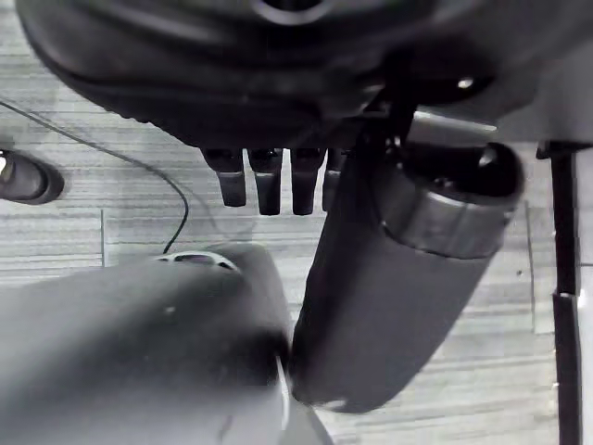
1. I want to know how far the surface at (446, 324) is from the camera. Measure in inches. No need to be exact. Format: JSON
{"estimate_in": 3}
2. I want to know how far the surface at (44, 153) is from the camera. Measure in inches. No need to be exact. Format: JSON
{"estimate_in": 22}
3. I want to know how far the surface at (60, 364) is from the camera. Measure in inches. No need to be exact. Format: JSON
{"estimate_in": 2}
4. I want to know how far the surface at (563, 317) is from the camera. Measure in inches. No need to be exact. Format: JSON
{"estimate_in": 27}
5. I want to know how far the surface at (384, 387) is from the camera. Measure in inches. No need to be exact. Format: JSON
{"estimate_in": 4}
